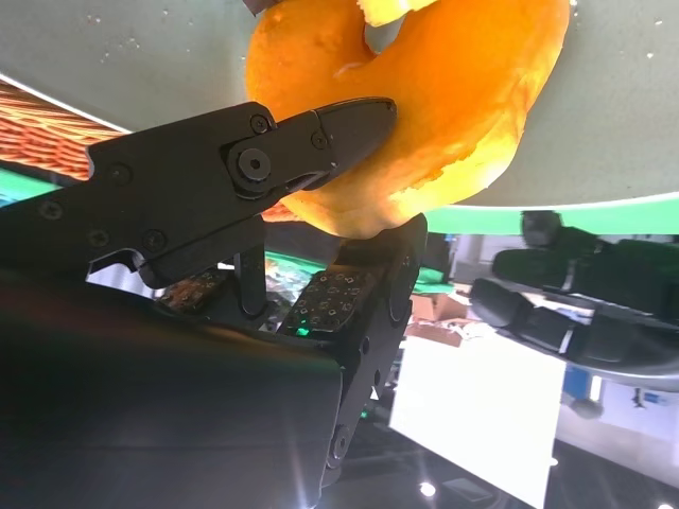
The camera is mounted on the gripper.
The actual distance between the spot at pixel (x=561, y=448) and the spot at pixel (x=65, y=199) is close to 485.4 cm.
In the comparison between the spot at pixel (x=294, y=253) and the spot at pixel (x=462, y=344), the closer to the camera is the spot at pixel (x=294, y=253).
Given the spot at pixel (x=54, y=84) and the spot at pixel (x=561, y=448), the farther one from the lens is the spot at pixel (x=561, y=448).
